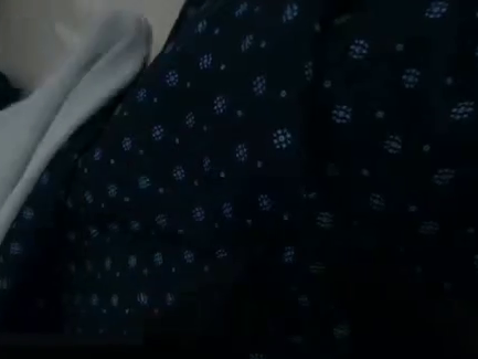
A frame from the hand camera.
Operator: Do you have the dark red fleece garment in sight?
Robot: no
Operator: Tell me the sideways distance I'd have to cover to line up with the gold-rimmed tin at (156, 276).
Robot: not in frame
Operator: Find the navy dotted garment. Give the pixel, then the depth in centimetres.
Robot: (378, 200), 11.9 cm
